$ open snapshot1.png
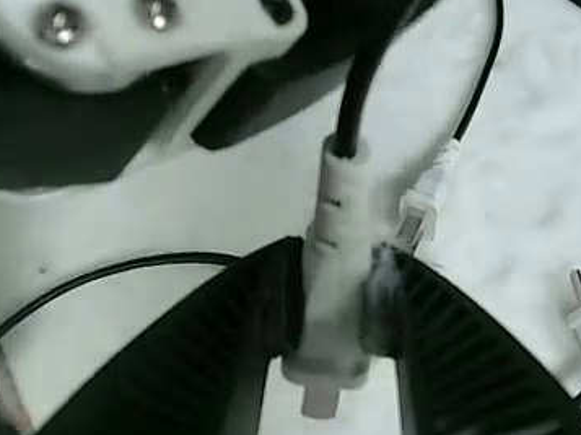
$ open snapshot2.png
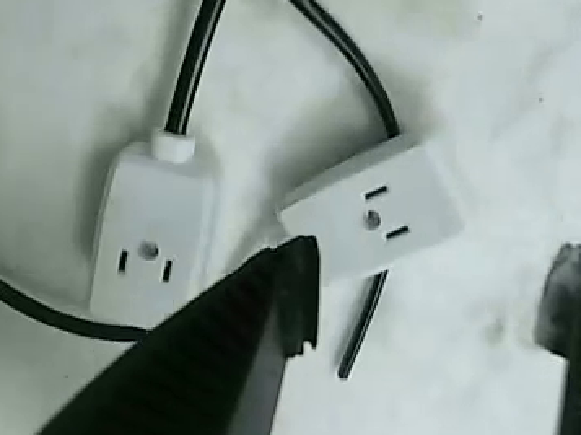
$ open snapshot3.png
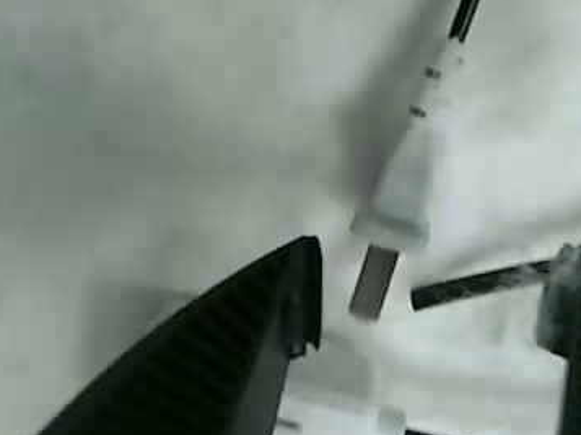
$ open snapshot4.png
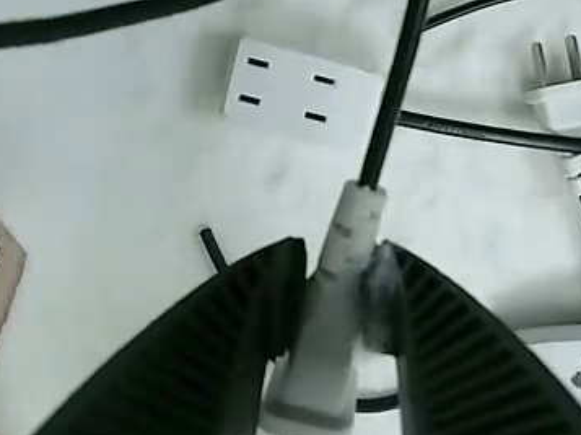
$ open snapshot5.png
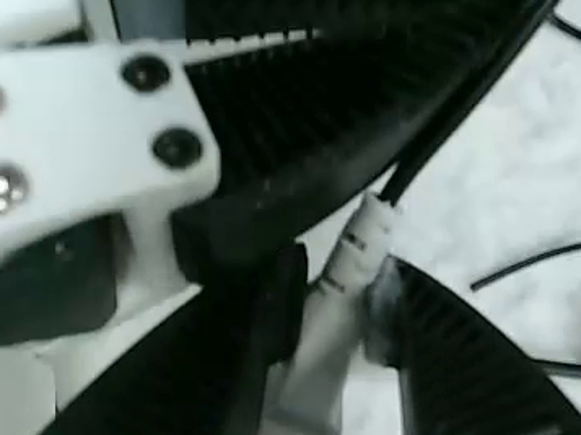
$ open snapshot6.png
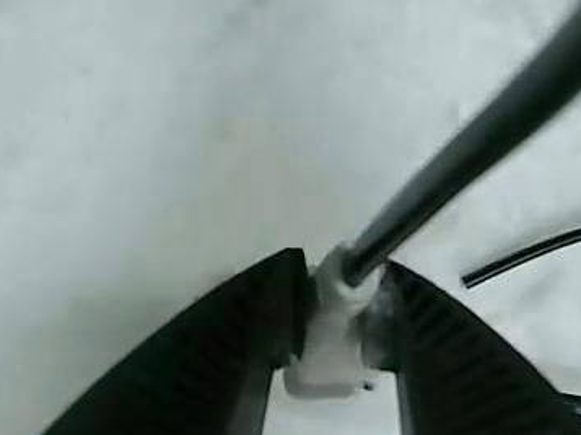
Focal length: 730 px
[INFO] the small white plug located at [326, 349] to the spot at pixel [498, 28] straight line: 129 mm
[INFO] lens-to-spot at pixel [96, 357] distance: 194 mm
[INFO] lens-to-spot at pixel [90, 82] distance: 220 mm
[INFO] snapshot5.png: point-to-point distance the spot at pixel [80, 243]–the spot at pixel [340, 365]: 62 mm
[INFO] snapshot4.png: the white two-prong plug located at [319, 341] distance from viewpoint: 130 mm
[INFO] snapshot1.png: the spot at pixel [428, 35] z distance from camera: 293 mm
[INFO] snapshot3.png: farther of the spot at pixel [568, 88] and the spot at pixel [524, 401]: the spot at pixel [524, 401]
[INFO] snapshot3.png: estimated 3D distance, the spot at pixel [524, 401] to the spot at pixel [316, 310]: 63 mm
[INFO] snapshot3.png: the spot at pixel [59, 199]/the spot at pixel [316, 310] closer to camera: the spot at pixel [316, 310]
